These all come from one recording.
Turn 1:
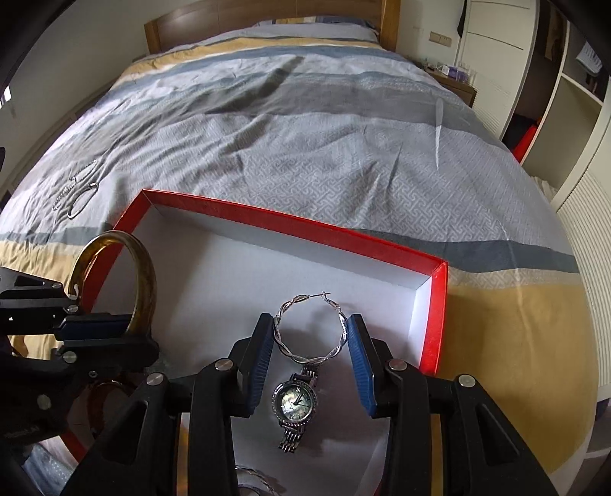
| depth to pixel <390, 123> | 232 mm |
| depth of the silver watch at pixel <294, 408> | 92 mm |
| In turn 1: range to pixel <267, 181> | 179 mm |
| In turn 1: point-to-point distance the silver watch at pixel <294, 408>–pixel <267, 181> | 159 mm |
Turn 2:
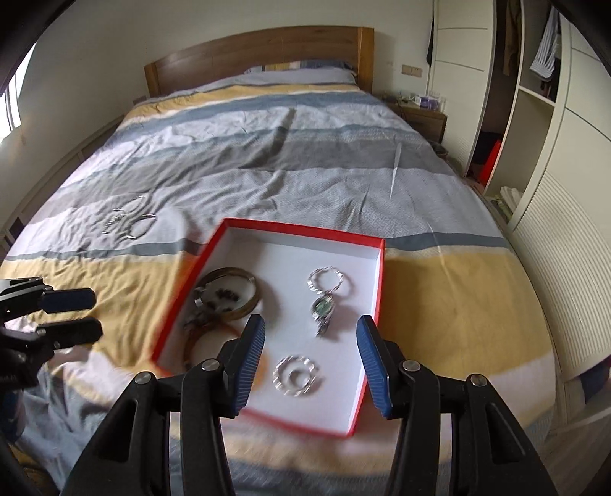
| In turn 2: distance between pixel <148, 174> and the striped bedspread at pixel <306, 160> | 431 mm |
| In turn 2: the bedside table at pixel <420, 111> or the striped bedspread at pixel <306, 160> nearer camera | The striped bedspread |
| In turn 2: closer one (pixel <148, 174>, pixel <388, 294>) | Pixel <388, 294> |
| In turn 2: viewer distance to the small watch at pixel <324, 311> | 230 mm |
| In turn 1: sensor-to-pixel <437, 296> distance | 99 mm |
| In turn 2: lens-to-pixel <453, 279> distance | 248 mm |
